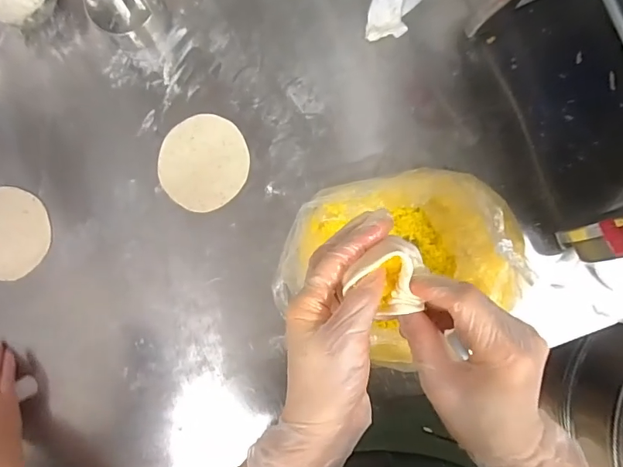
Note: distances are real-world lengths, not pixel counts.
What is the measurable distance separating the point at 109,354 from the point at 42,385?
0.387 feet

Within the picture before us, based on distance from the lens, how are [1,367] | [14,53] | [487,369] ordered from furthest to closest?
[14,53] > [1,367] > [487,369]

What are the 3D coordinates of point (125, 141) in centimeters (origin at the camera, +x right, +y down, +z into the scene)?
(-25.7, -12.6, 59.1)

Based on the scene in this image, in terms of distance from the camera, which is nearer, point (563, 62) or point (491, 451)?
point (491, 451)

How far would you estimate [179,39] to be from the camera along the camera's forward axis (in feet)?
1.97

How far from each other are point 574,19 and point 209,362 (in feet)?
2.01

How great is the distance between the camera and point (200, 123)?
0.59 meters

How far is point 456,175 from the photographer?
1.555 feet

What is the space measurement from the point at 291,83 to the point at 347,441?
1.519 feet

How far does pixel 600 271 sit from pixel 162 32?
642 mm

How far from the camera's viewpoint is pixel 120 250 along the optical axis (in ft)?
1.93

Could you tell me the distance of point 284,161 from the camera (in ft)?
1.94

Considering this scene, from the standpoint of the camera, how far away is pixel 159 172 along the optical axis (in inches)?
23.14

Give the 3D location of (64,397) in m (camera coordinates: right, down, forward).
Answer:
(-0.357, 0.237, 0.590)

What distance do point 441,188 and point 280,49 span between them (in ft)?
0.96

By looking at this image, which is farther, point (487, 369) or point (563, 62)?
point (563, 62)

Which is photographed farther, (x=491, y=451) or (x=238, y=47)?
(x=238, y=47)

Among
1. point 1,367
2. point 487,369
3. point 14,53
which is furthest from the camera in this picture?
point 14,53

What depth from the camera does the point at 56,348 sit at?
0.59 metres

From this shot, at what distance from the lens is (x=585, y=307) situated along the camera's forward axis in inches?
22.64

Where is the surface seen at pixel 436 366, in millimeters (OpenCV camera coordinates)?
(77, 84, 283)

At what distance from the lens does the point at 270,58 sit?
0.60 meters

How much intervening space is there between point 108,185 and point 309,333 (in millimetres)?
434
